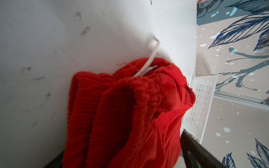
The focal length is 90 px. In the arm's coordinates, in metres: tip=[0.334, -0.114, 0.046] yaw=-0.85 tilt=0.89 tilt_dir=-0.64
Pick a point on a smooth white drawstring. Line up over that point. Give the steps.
Smooth white drawstring: at (150, 59)
Going straight down, the gripper lands at: (109, 120)
Error right in the picture ≈ 0.059 m
Error up in the picture ≈ 0.066 m
Picture right, in the arm's axes = (cos(yaw), sin(yaw)) = (cos(-0.85), sin(-0.85)) = (0.660, -0.751)
Picture up, in the arm's axes = (-sin(yaw), cos(yaw)) = (0.751, 0.660)
Move = error right × picture right + error up × picture up = 0.059 × (0.660, -0.751) + 0.066 × (0.751, 0.660) = (0.089, -0.001) m
Goal = tip + move = (0.334, -0.114) + (0.089, -0.001) = (0.423, -0.115) m
Length of the move = √(0.089² + (-0.001)²) = 0.089 m
Lined up already (within 0.02 m)? 0.089 ≥ 0.02, so no
